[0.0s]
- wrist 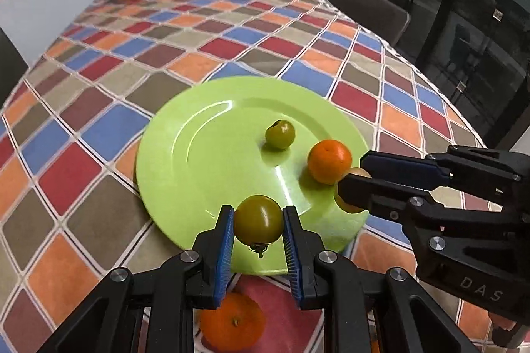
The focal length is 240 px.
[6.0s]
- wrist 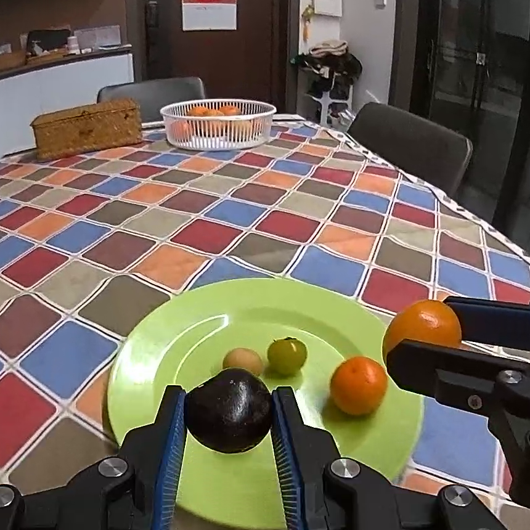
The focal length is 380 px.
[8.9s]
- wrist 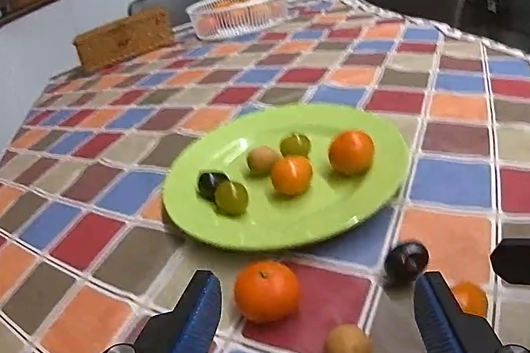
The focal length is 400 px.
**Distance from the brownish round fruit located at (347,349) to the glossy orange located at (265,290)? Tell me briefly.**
6.0 centimeters or so.

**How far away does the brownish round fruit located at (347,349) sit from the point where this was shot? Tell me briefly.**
Maybe 19.1 centimeters.

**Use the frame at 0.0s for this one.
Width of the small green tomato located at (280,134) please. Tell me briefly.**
About 2.6 centimeters across.

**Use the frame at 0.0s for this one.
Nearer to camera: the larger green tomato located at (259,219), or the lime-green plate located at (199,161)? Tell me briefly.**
The larger green tomato sits closer.

